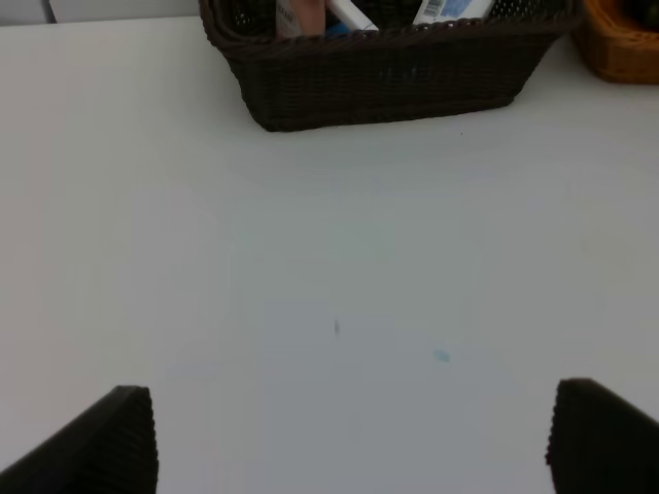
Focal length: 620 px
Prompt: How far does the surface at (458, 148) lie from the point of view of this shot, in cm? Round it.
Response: I'd estimate 50 centimetres.

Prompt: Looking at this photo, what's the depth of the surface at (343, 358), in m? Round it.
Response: Somewhere near 0.37 metres.

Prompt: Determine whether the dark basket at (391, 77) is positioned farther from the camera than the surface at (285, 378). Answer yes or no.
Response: yes

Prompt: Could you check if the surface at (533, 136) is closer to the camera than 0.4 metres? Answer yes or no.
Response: no

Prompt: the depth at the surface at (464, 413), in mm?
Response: 356 millimetres.

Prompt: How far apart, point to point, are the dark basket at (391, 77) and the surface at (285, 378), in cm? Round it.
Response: 24 centimetres

